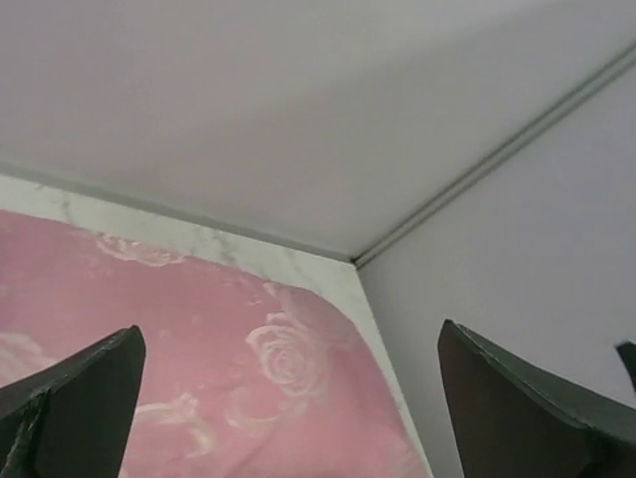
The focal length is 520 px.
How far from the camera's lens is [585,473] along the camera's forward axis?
0.074 metres

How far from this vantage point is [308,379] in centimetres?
55.7

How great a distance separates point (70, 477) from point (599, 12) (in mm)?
920

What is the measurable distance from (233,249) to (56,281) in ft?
1.496

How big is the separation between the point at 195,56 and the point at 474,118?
0.494 m

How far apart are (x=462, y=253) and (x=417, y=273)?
0.347 ft

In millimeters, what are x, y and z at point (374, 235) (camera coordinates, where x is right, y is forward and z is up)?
(122, 1130, 8)

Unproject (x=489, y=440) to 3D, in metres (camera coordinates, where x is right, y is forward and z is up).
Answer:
(0.037, 0.110, -0.043)

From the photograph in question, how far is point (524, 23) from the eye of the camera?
76.6 centimetres

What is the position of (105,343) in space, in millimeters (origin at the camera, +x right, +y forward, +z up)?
(-51, 120, -25)

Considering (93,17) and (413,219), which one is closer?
(93,17)

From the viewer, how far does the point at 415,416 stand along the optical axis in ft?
3.295

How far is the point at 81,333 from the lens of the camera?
1.382 ft

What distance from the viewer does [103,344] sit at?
0.119m

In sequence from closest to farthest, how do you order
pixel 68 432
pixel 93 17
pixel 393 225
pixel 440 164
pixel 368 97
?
pixel 68 432
pixel 93 17
pixel 368 97
pixel 440 164
pixel 393 225

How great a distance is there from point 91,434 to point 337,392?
0.494 metres

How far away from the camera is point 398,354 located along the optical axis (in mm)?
1067

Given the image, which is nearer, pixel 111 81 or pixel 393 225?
pixel 111 81

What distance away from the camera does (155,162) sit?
30.01 inches

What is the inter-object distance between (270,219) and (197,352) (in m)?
0.506

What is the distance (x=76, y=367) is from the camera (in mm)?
103

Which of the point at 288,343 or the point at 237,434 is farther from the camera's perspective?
the point at 288,343

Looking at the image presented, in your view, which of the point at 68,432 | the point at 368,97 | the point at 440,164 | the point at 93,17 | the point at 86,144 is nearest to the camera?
the point at 68,432
